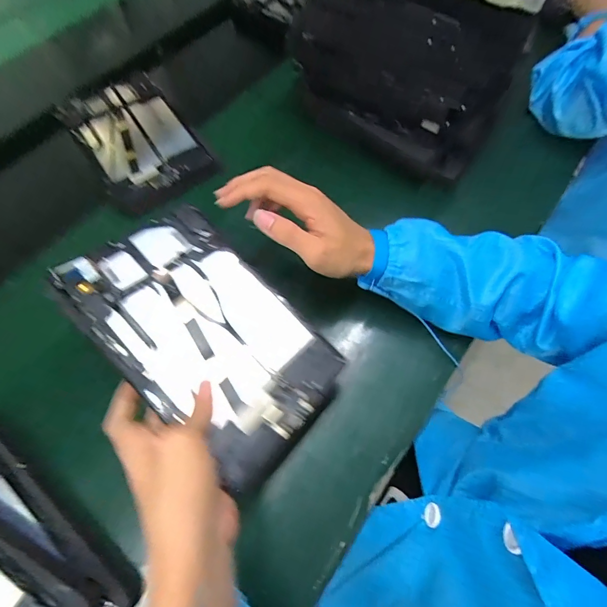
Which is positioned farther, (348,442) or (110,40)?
(110,40)

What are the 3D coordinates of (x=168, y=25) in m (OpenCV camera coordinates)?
(-0.426, -0.876, 1.102)

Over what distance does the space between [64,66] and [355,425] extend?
149.4cm

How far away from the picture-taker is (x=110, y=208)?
0.484 m

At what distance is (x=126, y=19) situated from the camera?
3.556 ft

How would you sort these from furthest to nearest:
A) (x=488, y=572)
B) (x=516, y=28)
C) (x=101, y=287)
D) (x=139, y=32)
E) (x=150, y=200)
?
1. (x=139, y=32)
2. (x=150, y=200)
3. (x=516, y=28)
4. (x=101, y=287)
5. (x=488, y=572)

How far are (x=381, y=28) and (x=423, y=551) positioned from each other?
55.1 centimetres

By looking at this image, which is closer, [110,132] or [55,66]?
[110,132]

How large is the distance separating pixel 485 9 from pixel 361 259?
283 millimetres

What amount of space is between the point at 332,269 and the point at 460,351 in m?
0.182

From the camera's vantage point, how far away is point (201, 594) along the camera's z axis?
21.6 cm

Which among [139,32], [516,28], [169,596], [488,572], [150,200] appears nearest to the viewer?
[169,596]

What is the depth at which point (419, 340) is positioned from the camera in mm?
415

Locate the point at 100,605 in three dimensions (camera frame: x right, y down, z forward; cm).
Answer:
(-16.7, 24.9, 28.8)

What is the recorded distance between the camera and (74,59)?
1.167 m

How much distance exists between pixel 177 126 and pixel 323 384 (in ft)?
1.463

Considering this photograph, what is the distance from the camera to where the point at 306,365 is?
12.98 inches

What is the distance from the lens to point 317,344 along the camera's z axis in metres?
0.342

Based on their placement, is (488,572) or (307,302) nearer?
(488,572)

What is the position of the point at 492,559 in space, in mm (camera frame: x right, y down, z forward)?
(123, 166, 227)

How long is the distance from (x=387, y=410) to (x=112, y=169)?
493 millimetres

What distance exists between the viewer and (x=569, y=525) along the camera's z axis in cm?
19.6

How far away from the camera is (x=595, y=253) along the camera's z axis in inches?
31.64
